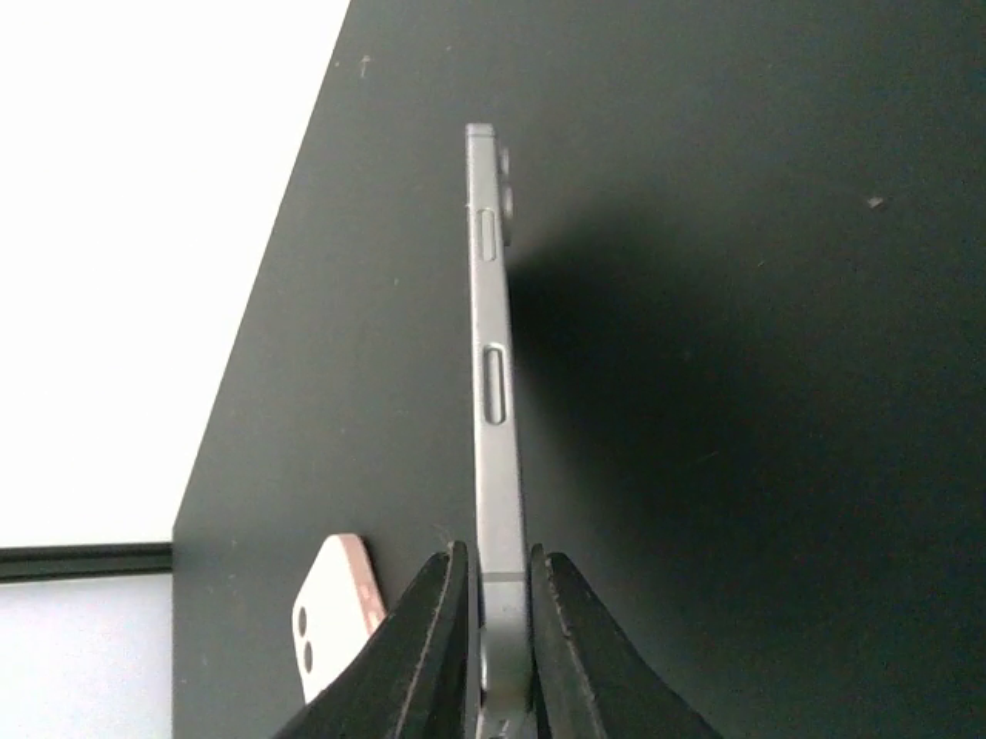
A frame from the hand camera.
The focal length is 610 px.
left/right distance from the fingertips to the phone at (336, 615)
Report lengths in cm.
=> left 7.2
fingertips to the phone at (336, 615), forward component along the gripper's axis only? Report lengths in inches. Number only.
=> 4.7
